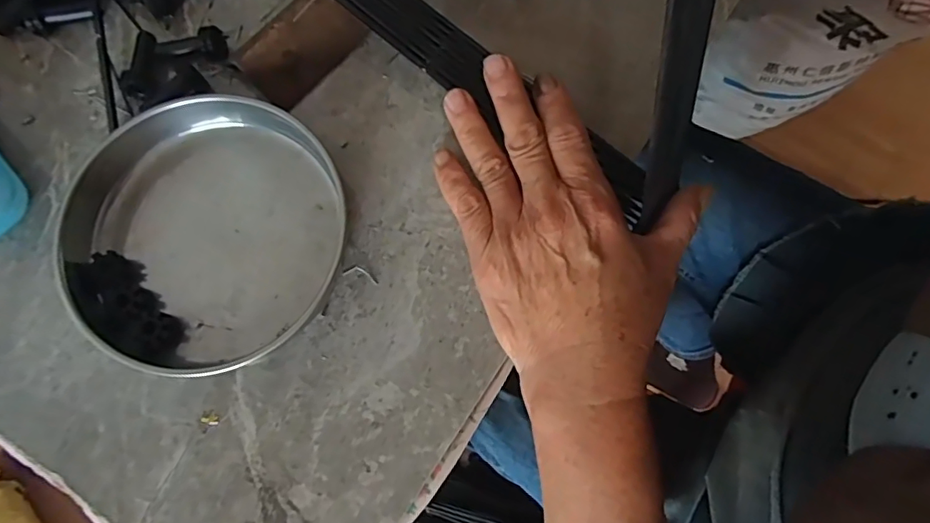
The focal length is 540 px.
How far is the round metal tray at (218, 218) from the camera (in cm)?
27.9
